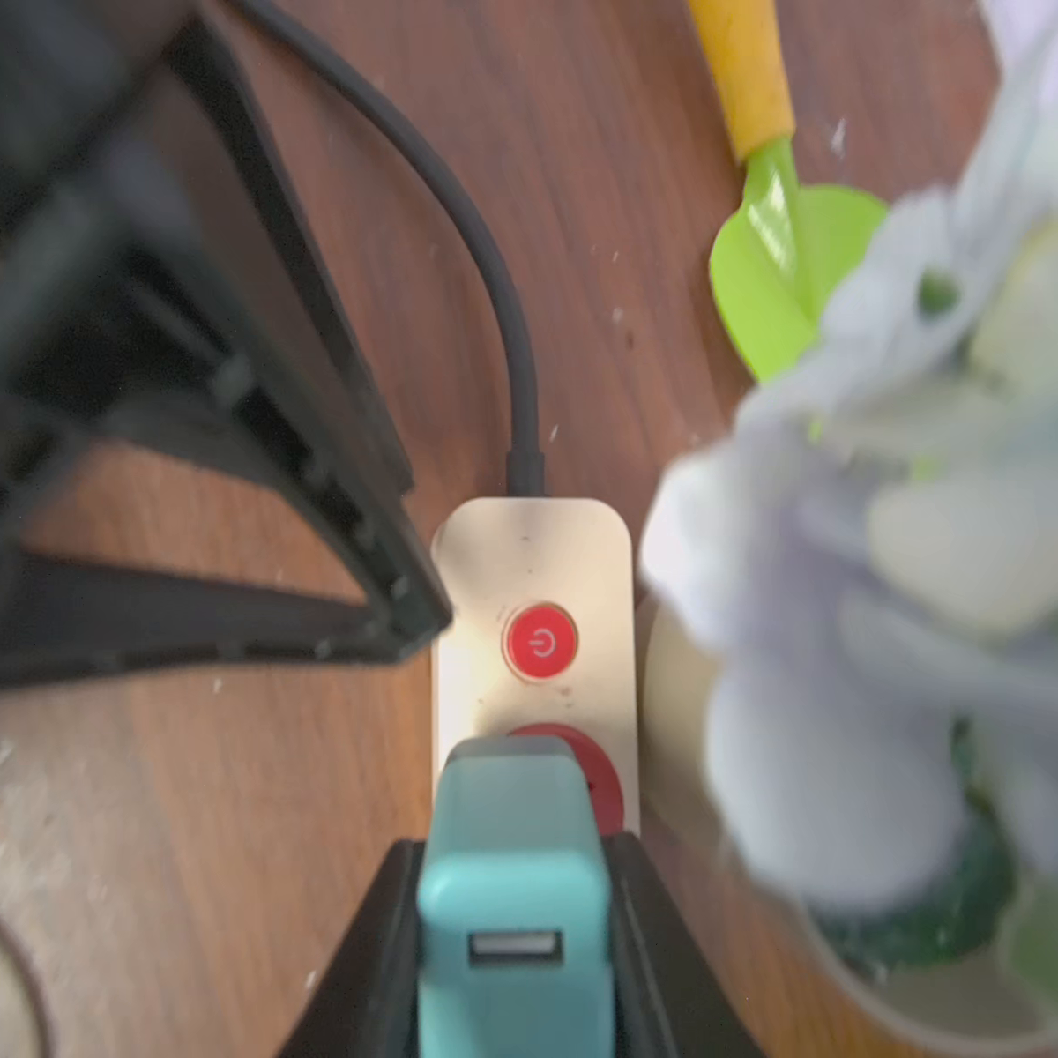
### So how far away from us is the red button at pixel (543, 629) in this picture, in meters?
0.128 m

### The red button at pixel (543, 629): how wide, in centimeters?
1.6 cm

